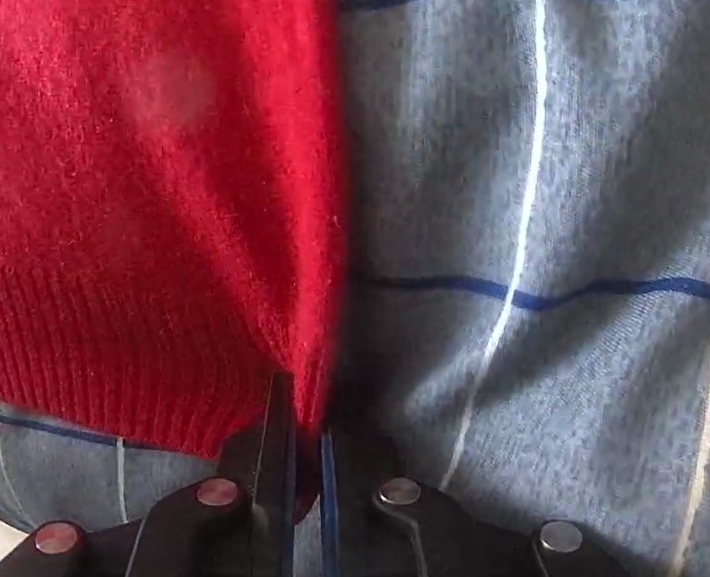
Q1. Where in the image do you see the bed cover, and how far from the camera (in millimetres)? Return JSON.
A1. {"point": [678, 151], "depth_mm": 66}

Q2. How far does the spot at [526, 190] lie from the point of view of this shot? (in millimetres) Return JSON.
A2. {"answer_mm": 76}

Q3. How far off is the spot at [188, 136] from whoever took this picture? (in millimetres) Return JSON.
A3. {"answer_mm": 95}

